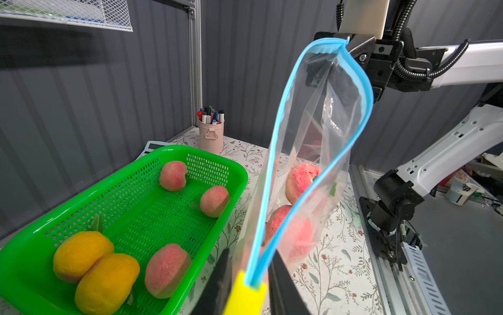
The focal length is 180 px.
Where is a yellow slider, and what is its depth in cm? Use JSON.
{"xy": [244, 297], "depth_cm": 6.8}
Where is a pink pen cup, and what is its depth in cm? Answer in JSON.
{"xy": [211, 134], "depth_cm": 63.0}
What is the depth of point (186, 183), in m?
0.516
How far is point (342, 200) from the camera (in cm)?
56.5
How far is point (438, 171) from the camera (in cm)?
36.6
